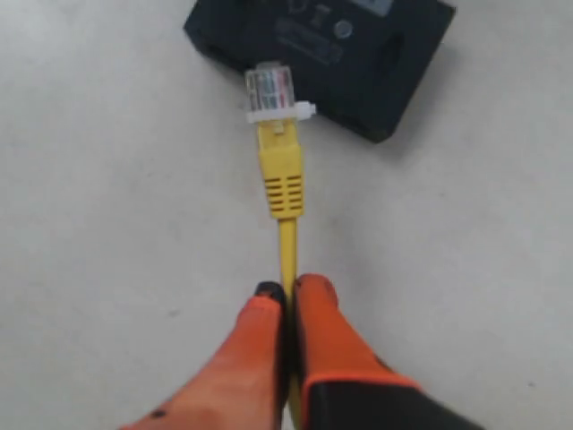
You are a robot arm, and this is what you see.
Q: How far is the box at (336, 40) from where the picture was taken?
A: 0.155 metres.
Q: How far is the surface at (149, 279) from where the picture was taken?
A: 0.176 metres.
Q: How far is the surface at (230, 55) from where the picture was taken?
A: 0.157 metres.
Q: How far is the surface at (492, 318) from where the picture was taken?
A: 0.184 metres.
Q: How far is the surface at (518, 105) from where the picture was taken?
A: 0.187 metres.
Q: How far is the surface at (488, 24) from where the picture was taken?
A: 0.188 metres.
